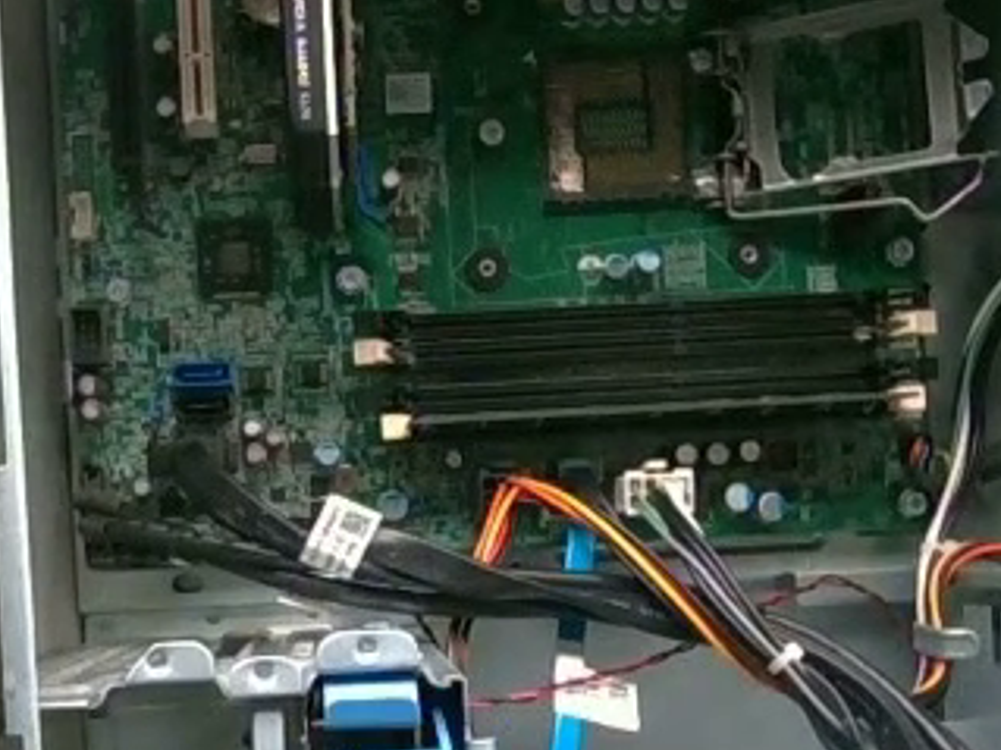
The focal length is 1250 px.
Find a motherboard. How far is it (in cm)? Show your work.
Position in the image: (513, 133)
Edges: (64, 167), (980, 167)
Size in pixels = 980 - 64 = 916 px
Actual size ≈ 25.0 cm
Distance from the camera = focal length × actual size / size in pixels = 1250 × 25.0 / 916 = 34.1 cm
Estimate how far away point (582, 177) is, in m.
0.353
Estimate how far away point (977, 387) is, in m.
0.351
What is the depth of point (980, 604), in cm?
32.7
